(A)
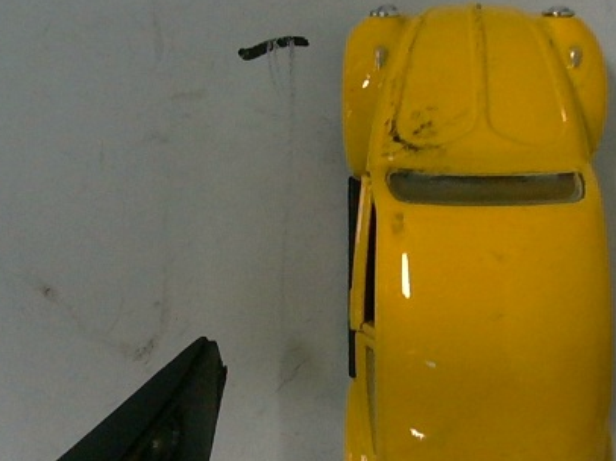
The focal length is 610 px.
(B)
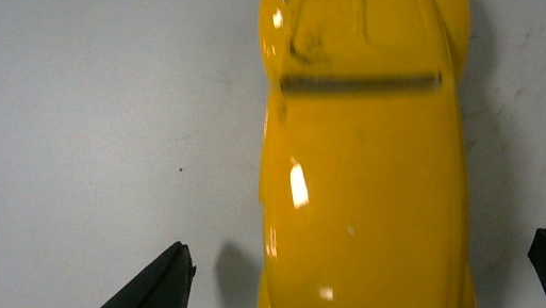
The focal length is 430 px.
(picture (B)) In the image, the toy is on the right.
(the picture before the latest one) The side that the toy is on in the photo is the right.
